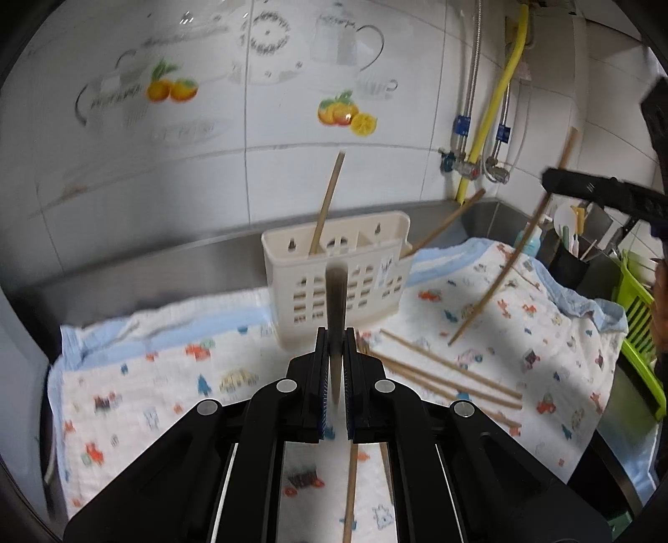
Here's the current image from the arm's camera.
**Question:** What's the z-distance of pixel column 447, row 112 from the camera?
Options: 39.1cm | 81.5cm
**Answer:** 39.1cm

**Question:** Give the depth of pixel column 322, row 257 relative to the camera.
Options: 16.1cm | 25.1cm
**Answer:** 25.1cm

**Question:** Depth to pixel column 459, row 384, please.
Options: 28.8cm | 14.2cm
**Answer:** 28.8cm

